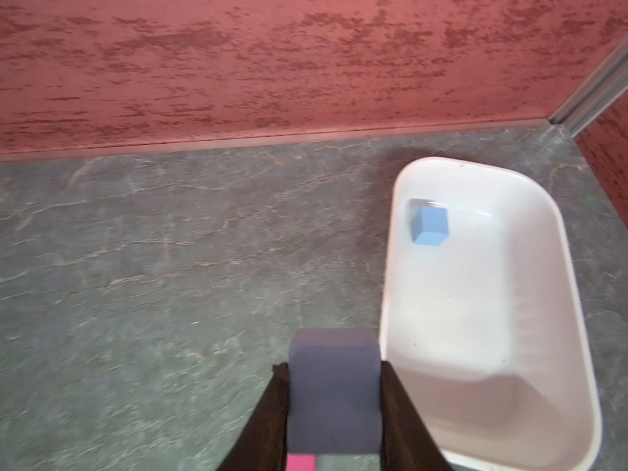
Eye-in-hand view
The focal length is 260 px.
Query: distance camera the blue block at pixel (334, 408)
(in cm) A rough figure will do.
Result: Estimated at 8cm.
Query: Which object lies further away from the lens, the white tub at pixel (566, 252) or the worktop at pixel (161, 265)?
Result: Probably the worktop.
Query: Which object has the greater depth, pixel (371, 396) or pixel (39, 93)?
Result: pixel (39, 93)
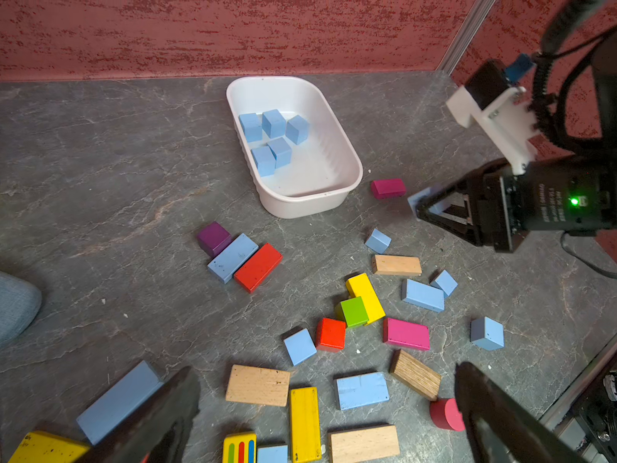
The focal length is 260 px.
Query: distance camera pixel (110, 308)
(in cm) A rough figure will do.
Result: Estimated at 30cm.
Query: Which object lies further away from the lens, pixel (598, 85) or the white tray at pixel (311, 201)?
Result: Probably the white tray at pixel (311, 201).
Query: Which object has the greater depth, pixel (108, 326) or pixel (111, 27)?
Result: pixel (111, 27)
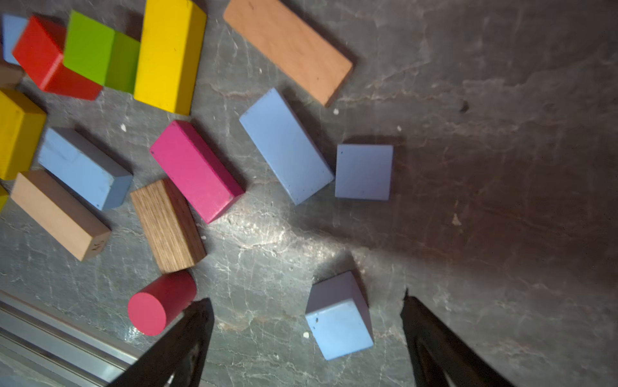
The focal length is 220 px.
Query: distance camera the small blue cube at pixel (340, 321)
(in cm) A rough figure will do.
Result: Estimated at 12cm.
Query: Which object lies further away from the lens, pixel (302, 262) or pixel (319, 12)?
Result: Probably pixel (302, 262).
